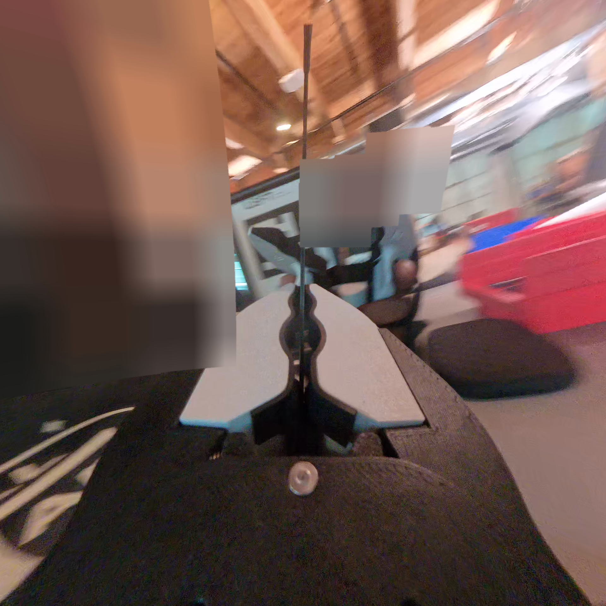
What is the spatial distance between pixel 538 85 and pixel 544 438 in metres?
6.728

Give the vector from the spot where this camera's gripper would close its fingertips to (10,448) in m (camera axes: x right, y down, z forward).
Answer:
(-0.172, 0.094, 0.005)

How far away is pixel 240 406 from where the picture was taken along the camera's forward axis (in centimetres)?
6.8

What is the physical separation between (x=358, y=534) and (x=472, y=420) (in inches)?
1.63

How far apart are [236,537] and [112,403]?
207 mm

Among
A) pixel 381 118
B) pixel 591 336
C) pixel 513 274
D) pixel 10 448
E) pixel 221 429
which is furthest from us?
pixel 381 118

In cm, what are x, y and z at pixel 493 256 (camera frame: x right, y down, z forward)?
(36.2, -8.9, 48.3)

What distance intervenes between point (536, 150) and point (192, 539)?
6.632m

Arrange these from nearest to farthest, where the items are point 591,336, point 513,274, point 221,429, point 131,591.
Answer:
point 131,591 → point 221,429 → point 591,336 → point 513,274

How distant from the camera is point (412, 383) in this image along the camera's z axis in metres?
0.074

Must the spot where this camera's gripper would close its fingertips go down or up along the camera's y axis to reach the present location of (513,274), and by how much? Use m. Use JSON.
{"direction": "up", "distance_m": 0.045}

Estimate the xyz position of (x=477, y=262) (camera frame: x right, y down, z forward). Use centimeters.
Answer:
(33.7, -7.8, 49.1)

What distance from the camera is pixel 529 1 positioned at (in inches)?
111.33

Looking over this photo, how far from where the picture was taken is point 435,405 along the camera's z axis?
68 mm

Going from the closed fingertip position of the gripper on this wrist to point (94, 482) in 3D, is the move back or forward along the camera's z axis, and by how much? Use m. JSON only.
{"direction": "back", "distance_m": 0.092}

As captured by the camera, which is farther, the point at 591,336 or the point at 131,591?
the point at 591,336

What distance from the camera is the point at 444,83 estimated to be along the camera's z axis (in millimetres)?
4012

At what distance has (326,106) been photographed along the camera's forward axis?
3801mm

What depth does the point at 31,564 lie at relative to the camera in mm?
119

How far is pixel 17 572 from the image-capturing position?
116 millimetres

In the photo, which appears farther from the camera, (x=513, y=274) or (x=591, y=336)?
(x=513, y=274)

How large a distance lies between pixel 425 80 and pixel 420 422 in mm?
5621

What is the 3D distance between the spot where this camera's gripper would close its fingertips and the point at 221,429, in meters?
0.093

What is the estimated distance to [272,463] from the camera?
0.052 m

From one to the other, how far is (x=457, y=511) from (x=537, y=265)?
1.187 ft

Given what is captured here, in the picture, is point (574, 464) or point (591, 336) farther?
point (591, 336)

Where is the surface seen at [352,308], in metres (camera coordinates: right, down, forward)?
(0.020, 0.002, 0.105)
